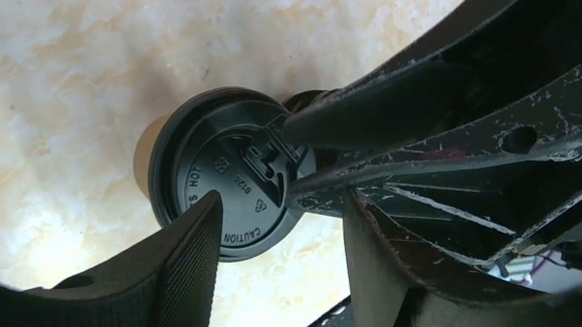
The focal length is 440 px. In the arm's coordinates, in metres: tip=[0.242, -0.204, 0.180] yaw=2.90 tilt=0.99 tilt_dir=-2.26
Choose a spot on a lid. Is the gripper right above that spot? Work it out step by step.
Lid: at (223, 152)
Where the gripper would land: (206, 183)
Offset right in the picture ≈ 0.009 m
Offset up in the picture ≈ 0.015 m
Picture right, in the arm's axes = (cos(yaw), sin(yaw)) = (cos(2.90), sin(2.90)) = (-0.971, 0.239)
Picture up, in the arm's axes = (-sin(yaw), cos(yaw)) = (-0.239, -0.971)
Move = offset right × picture right + offset up × picture up = 0.009 × (-0.971, 0.239) + 0.015 × (-0.239, -0.971) = (-0.012, -0.012) m
Goal = tip + move = (0.242, -0.204) + (-0.012, -0.012) = (0.230, -0.216) m
Distance to move = √((-0.012)² + (-0.012)²) = 0.017 m
Lined up (within 0.02 m)? 0.017 < 0.02, so yes
